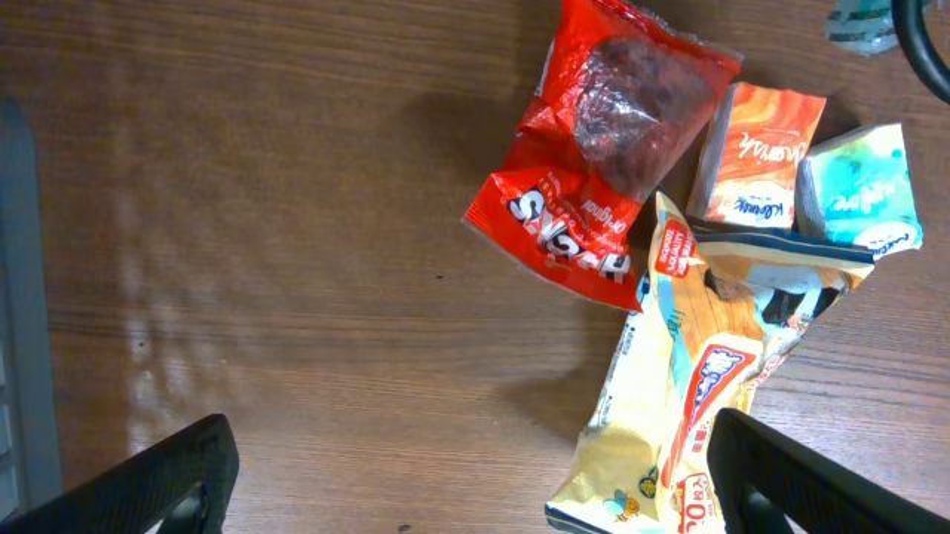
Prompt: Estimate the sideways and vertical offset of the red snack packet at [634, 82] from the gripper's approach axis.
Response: 7.9 centimeters to the right and 5.0 centimeters up

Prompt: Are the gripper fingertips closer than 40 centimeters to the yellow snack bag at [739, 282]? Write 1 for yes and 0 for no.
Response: 1

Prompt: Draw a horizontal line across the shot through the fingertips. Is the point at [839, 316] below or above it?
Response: above

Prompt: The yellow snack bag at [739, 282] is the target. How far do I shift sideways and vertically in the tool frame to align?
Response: 13.3 centimeters to the right and 4.0 centimeters down

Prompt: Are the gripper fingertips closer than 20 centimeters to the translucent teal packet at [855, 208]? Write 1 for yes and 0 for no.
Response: 0

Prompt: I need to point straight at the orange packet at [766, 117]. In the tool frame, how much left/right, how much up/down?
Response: 15.4 centimeters to the right and 3.3 centimeters up

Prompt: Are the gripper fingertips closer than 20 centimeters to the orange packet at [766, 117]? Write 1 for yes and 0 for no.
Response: 0

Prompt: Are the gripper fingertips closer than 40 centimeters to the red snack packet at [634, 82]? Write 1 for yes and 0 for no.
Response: 1

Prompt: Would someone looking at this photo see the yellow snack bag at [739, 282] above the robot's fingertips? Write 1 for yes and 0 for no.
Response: 1

